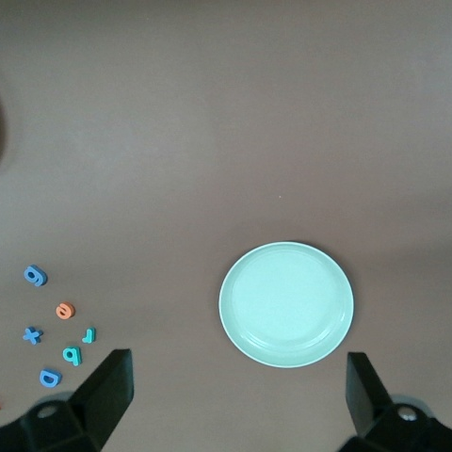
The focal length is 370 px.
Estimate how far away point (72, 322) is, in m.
0.59
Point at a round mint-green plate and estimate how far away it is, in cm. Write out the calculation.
Location: (286, 305)
Edge pixels: (219, 304), (353, 304)
Apparent size = 353 - 219 = 134 px
Real size: about 19.8 cm
Depth = focal length * real size / apparent size = 370 * 19.8 / 134 = 54.7 cm
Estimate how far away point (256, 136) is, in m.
0.51
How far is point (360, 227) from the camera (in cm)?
52.9
